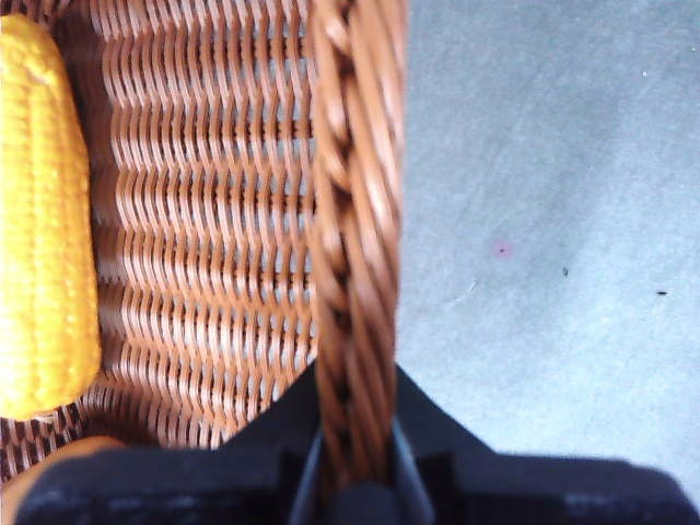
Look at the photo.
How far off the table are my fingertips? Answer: I'd estimate 0.163 m.
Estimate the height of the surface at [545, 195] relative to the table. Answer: Its height is 0.000 m.
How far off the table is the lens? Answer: It's 0.290 m up.
